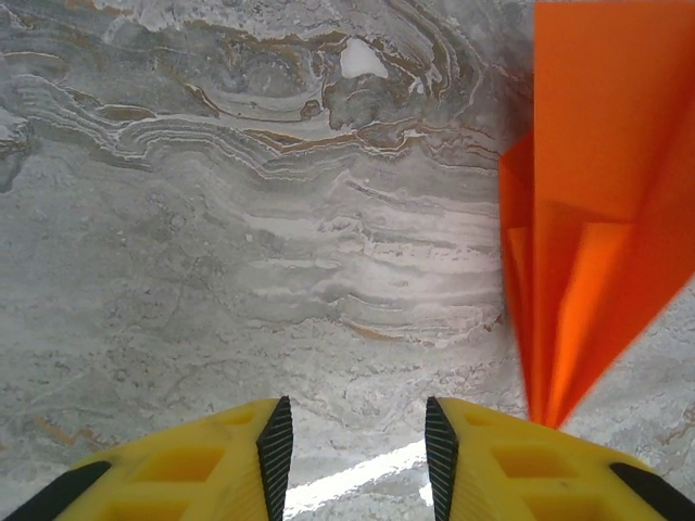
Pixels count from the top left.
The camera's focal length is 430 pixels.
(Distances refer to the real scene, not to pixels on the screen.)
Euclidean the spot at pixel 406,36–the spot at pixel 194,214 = 12.3 centimeters.
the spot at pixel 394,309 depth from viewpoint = 17.2 centimeters.
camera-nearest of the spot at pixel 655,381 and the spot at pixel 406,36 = The spot at pixel 406,36.
